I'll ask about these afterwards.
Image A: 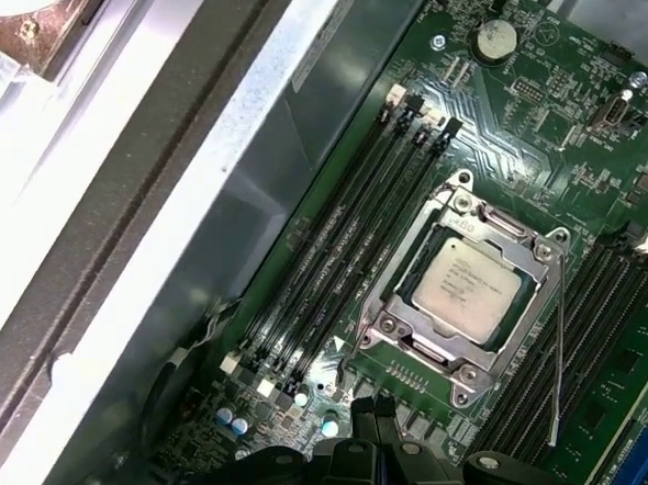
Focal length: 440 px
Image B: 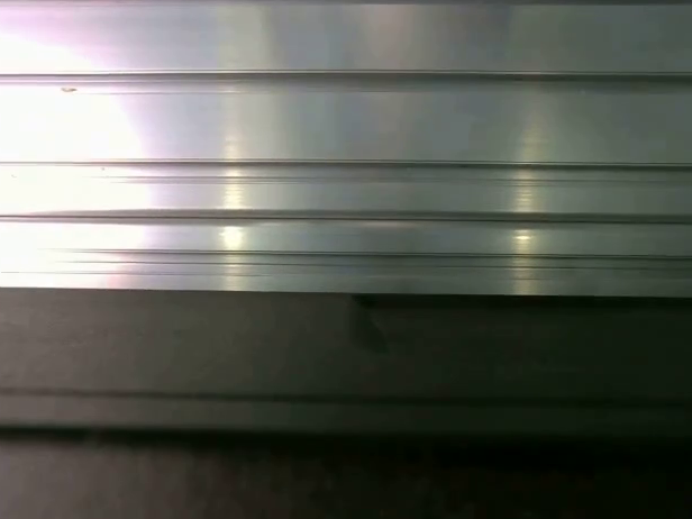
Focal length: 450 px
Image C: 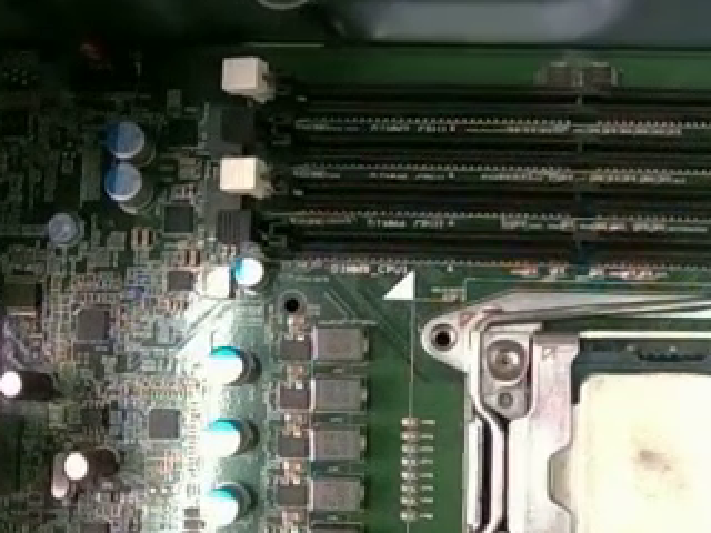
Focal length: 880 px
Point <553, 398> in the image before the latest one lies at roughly 17.5 cm from the camera.
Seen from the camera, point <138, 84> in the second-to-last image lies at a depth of 21.0 cm.
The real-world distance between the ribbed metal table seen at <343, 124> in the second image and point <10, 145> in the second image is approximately 17.1 cm.
